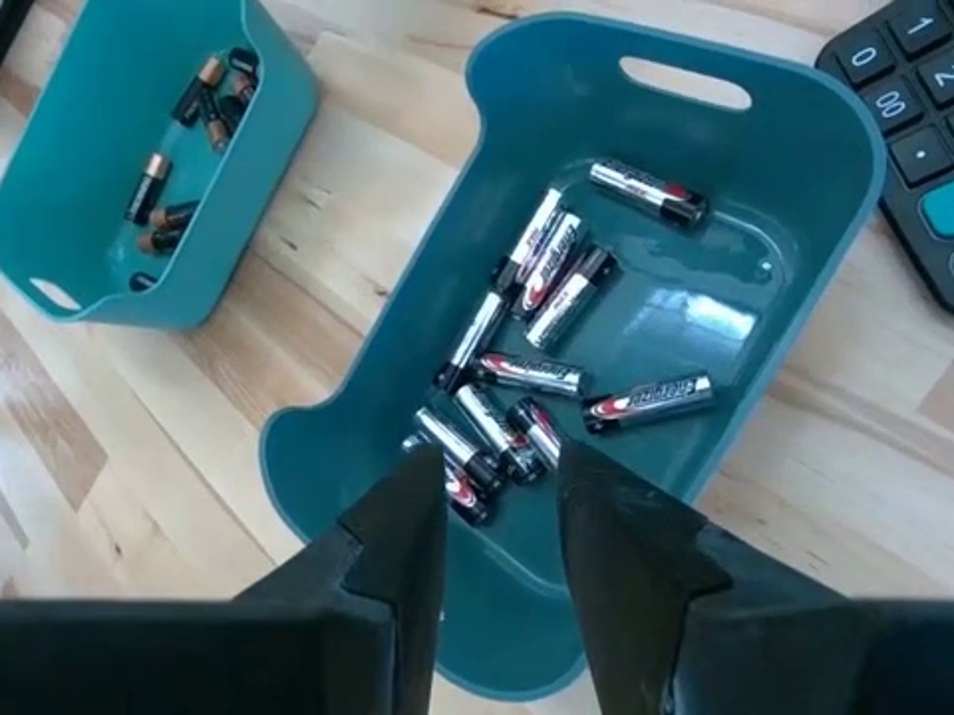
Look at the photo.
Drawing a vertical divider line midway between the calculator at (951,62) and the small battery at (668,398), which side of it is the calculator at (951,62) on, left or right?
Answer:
right
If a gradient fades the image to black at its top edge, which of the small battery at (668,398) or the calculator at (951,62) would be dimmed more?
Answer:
the calculator
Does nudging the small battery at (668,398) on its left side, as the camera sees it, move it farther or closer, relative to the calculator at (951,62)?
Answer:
closer
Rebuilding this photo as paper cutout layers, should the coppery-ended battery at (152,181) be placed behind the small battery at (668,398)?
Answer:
yes
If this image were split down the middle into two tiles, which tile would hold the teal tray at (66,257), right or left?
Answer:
left
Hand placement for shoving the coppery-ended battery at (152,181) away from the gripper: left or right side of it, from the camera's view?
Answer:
right
